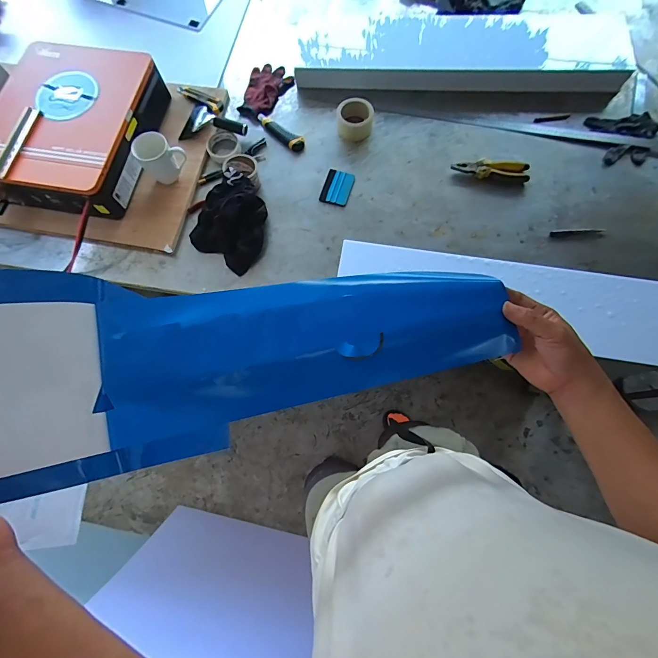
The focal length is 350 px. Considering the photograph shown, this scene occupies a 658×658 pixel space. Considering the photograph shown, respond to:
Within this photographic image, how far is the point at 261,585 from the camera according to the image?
1.14 metres

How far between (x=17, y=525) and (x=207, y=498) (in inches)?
41.33

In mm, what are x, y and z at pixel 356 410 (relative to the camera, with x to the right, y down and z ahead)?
(116, 343, 1488)

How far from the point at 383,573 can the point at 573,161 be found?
1.05 metres

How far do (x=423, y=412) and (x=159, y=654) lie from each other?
3.683ft

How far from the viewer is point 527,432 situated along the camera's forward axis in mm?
1420

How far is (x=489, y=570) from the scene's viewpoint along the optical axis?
271 mm

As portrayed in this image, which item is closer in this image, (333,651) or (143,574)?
(333,651)

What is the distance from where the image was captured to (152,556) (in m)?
1.14

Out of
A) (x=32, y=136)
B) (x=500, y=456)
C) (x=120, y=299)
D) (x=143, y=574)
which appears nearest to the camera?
(x=120, y=299)

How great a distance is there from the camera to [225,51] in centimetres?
104.8

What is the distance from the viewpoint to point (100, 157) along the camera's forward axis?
0.81 metres

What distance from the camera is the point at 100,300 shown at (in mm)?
360

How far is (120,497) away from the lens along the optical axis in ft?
4.71

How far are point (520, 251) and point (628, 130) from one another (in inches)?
18.21

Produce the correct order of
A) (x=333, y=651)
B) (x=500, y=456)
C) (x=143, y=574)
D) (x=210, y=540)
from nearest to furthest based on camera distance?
(x=333, y=651)
(x=143, y=574)
(x=210, y=540)
(x=500, y=456)

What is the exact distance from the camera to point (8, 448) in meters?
0.30

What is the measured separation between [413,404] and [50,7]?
1.87 metres

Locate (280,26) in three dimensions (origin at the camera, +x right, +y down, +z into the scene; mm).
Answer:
(-146, -906, 1056)

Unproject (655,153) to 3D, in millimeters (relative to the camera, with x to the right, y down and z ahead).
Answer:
(840, -450, 908)

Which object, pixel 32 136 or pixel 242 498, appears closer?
pixel 32 136

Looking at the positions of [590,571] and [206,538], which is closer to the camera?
[590,571]

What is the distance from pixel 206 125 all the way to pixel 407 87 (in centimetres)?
56.3
